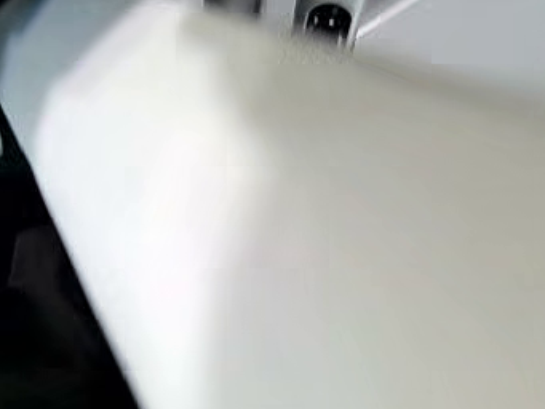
What's the distance from my viewpoint to point 43,7? (Unit: inches) Number only. Answer: 3.5
Find the distance between point 75,0 and the camera. (Unit: inches) Number only. Answer: 3.4
distance camera point 24,50
(Unit: inches) Number only. Answer: 3.5
In the actual world, point 154,205 is how far from point 75,0? (Unit: inches) Number only. Answer: 1.7
Work out how far point 19,99 is from point 56,214. (Unit: inches) Number only. Answer: 0.9
